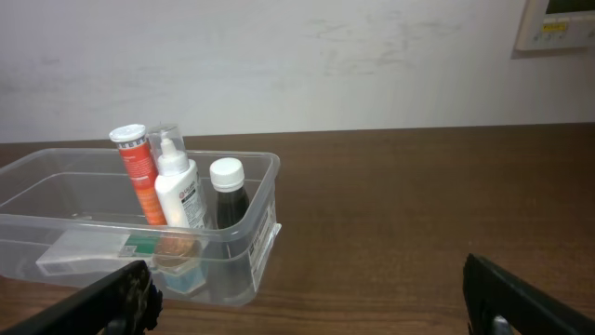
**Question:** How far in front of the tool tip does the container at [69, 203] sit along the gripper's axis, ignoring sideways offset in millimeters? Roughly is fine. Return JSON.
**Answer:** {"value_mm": 276}

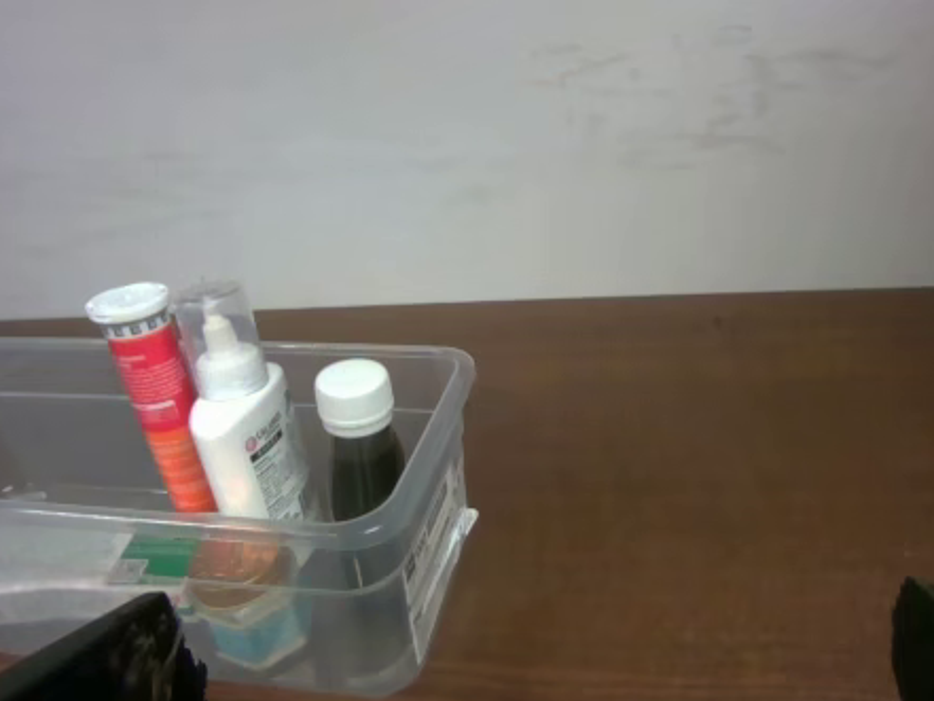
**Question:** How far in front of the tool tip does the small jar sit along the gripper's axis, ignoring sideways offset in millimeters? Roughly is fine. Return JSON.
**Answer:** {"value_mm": 129}

